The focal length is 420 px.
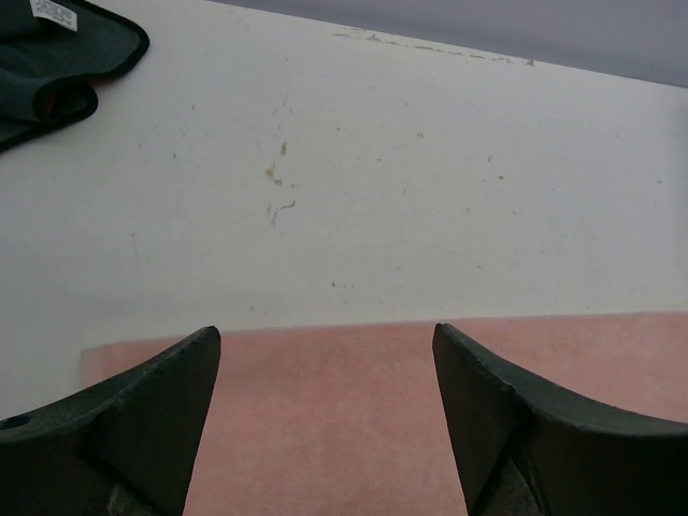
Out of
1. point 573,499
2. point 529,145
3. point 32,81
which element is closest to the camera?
point 573,499

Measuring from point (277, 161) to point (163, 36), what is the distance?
7.78 inches

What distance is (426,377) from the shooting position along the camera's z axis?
38.2cm

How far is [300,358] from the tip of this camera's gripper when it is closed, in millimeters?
224

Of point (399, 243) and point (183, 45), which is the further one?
point (183, 45)

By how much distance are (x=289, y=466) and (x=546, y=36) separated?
0.638 meters

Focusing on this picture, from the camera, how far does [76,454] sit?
0.067 metres

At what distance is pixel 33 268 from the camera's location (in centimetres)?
33.8

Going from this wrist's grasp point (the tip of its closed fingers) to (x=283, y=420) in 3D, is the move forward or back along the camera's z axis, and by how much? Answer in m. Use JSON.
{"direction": "forward", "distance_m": 0.191}

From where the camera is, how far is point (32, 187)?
362 millimetres

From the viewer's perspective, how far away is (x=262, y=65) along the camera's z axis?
47.3 cm

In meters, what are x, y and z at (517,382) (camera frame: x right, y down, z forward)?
(0.037, 0.027, 0.092)

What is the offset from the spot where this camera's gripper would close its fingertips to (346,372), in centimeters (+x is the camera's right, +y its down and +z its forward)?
(0.4, 7.2, 21.8)

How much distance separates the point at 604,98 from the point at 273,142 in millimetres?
487

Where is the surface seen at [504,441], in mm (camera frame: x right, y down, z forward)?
(31, 37, 85)

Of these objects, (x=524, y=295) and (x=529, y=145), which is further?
(x=529, y=145)

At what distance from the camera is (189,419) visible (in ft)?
0.380

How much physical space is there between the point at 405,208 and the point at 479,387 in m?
0.358

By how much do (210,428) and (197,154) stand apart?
0.255 meters

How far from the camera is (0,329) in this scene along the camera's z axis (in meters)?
0.317

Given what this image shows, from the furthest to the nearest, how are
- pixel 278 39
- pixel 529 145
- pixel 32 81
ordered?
pixel 529 145, pixel 278 39, pixel 32 81

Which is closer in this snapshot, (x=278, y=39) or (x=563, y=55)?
(x=278, y=39)

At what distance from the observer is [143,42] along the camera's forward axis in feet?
1.443

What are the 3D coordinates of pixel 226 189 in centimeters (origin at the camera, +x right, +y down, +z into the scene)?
(-12.1, -6.9, 40.5)

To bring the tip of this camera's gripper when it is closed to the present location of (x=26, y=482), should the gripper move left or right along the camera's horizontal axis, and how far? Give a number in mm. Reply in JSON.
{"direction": "left", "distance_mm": 36}

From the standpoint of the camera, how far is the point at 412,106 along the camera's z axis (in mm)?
503
